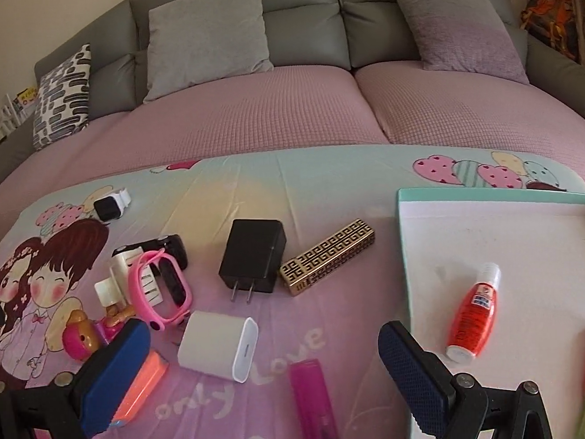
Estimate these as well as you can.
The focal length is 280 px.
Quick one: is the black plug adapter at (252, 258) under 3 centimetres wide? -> No
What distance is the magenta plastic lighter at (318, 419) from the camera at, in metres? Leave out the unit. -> 0.129
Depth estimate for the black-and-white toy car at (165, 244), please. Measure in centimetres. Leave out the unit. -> 22.6
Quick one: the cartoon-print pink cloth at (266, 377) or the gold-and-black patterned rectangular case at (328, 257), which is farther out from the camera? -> gold-and-black patterned rectangular case
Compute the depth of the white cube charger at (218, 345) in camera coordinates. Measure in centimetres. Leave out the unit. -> 15.9
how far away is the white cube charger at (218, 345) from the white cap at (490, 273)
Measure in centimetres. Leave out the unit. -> 19.0
